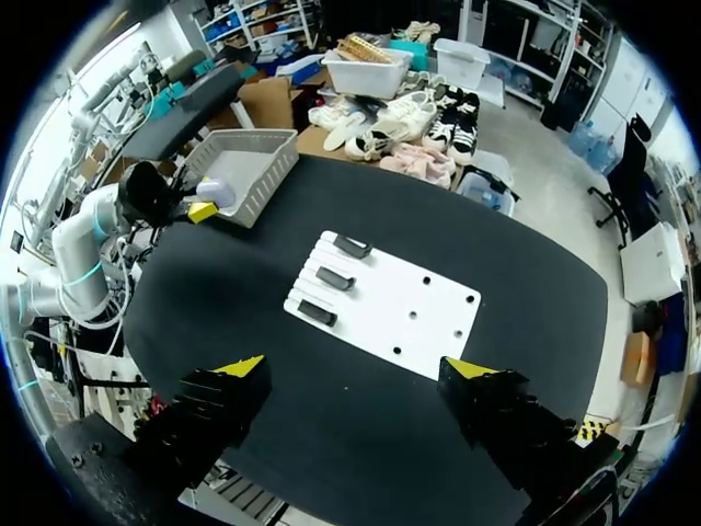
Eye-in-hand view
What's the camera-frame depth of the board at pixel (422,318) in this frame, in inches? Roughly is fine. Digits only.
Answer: 14
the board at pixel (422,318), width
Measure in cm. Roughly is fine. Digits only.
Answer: 16
